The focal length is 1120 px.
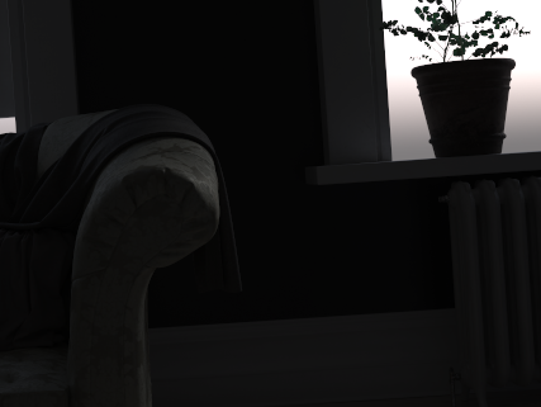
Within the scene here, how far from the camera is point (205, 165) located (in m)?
2.87

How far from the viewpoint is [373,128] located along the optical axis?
429 centimetres

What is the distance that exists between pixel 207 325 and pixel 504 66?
4.80 ft

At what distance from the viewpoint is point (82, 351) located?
267cm

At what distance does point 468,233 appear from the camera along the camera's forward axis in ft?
13.4

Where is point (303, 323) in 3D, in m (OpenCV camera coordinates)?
(0.12, 0.47, 4.41)

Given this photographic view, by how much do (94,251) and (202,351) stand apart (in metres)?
1.75

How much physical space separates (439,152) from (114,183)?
6.09 ft

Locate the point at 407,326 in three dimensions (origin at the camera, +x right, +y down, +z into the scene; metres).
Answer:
(0.52, 0.47, 4.44)

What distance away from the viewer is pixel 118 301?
2.67 meters

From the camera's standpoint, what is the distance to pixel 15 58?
13.7ft

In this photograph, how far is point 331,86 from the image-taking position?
4.26 m

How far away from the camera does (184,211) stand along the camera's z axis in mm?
2660

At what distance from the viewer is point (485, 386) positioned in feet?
13.5

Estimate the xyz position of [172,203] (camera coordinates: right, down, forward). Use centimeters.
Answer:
(-23, 0, 267)

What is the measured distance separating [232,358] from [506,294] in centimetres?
105
